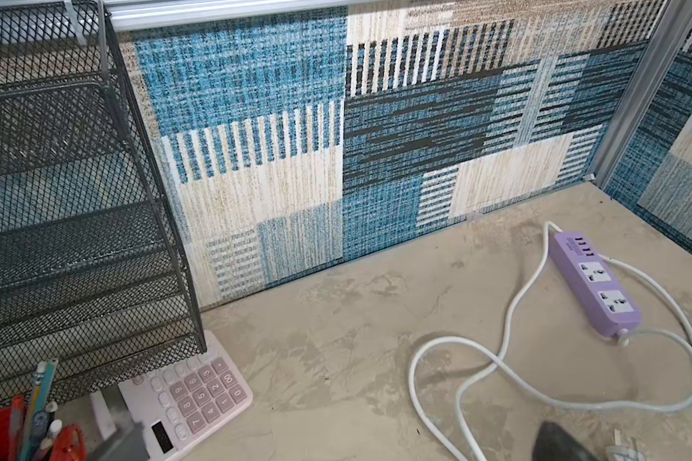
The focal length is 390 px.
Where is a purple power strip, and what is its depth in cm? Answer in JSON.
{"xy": [612, 312], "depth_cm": 52.6}
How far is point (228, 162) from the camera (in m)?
0.440
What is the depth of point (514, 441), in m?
0.434
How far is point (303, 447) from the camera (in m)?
0.426
